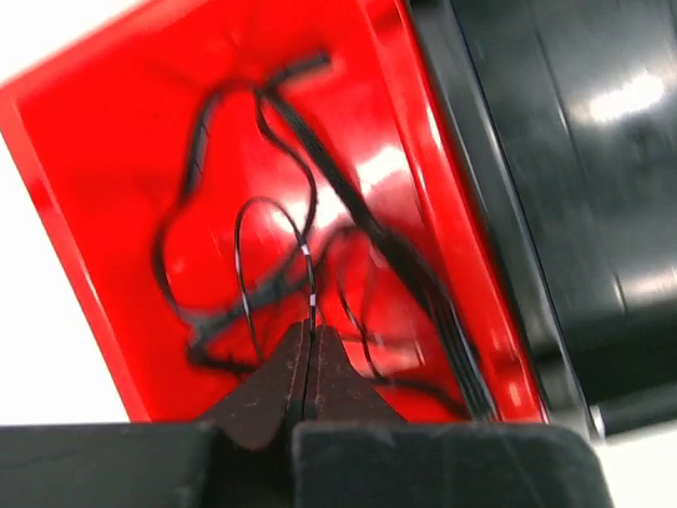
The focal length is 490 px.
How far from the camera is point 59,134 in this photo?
0.15 metres

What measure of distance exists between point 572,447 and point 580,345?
173mm

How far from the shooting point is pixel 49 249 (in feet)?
0.79

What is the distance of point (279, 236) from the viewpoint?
20.5 cm

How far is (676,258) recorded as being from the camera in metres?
0.17

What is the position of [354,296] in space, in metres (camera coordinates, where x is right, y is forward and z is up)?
(0.007, 0.203, -0.018)

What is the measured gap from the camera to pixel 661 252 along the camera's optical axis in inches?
6.85

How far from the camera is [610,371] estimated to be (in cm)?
16.7

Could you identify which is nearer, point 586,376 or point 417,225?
point 586,376

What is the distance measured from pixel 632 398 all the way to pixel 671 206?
70 mm

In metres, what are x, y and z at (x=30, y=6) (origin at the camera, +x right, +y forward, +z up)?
(-0.138, 0.221, 0.111)

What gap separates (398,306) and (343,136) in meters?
0.07

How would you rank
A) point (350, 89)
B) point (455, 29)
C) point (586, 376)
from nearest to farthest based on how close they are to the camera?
point (455, 29)
point (586, 376)
point (350, 89)

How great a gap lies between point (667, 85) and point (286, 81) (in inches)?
5.27

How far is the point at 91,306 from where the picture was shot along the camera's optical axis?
0.15 m

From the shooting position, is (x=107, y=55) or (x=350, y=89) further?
(x=350, y=89)

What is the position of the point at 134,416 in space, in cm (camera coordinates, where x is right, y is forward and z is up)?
(-6.5, 15.1, -5.1)

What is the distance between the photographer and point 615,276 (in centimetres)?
17.9

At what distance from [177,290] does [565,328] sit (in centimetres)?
14.6

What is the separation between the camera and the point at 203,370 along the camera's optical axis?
0.575 feet

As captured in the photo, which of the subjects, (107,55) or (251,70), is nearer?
(107,55)

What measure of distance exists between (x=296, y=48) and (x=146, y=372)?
123 millimetres

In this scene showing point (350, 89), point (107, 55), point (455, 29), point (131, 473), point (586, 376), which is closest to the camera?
point (131, 473)
